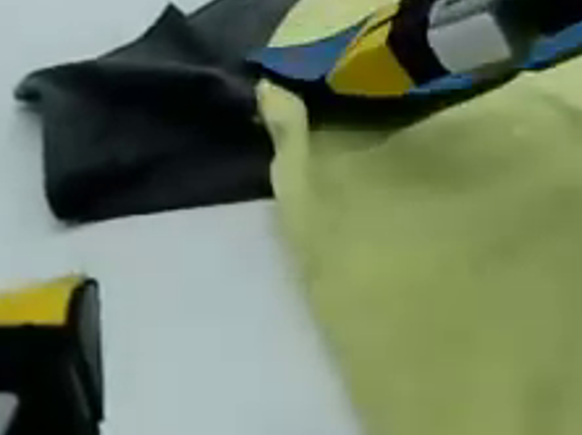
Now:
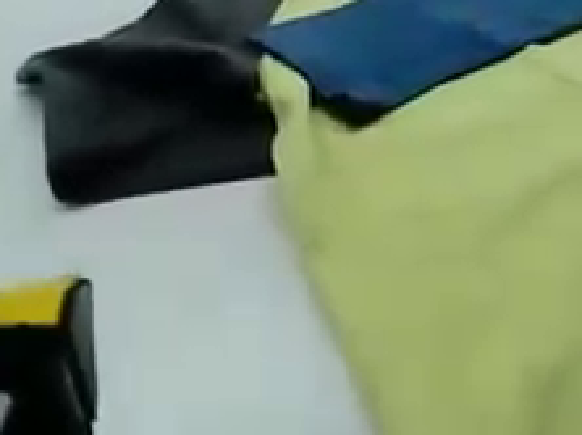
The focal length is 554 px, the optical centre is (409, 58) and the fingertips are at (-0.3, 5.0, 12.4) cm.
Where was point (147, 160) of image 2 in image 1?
[146, 180]
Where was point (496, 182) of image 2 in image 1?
[491, 206]
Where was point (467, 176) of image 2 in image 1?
[463, 201]
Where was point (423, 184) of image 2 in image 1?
[419, 208]
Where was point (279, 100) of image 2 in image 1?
[276, 124]
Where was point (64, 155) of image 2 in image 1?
[63, 173]
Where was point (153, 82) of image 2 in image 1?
[152, 104]
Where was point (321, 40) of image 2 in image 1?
[318, 65]
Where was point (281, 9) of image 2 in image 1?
[278, 33]
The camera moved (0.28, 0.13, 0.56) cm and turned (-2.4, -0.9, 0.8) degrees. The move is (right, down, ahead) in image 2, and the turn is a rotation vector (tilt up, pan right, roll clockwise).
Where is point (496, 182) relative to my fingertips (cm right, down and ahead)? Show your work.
In image 1: (491, 206)
Lens distortion: small
Corrected for the turn = (491, 206) rotated by (2.4, 0.9, -0.8) degrees = (501, 181)
Disparity in x = 501 - 496 = 5 px, too small to triangulate
Depth by eye ≈ 25.0 cm
Right of the camera ≈ 4.1 cm
Down from the camera ≈ 5.7 cm
From the fingertips = (right, down, depth) - fingertips = (4.1, 5.7, 25.0) - (-0.3, 5.0, 12.4) = (4.4, 0.7, 12.6) cm
If I closed now, would that point be between the fingertips? no
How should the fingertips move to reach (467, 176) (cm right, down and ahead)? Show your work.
In image 1: (463, 201)
Lens distortion: small
Corrected for the turn = (463, 201) rotated by (2.4, 0.9, -0.8) degrees = (473, 176)
Disparity in x = 473 - 467 = 6 px, too small to triangulate
Depth by eye ≈ 25.1 cm
Right of the camera ≈ 2.7 cm
Down from the camera ≈ 5.5 cm
From the fingertips = (right, down, depth) - fingertips = (2.7, 5.5, 25.1) - (-0.3, 5.0, 12.4) = (3.0, 0.5, 12.7) cm
If I closed now, would that point be between the fingertips? no
